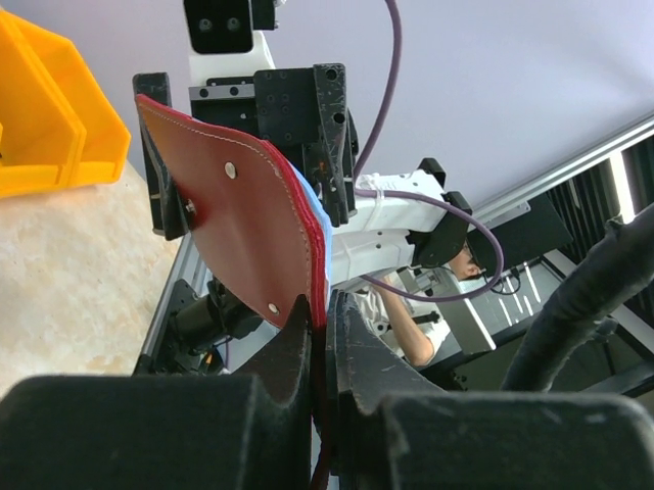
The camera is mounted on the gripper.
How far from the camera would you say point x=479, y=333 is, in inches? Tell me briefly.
Point x=479, y=333 is at a depth of 42.8 inches.
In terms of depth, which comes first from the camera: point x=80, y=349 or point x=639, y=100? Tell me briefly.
Of point x=639, y=100 and point x=80, y=349, the one nearer the lens is point x=80, y=349.
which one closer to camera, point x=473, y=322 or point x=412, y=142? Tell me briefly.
Out of point x=473, y=322 and point x=412, y=142, closest to the camera is point x=412, y=142.
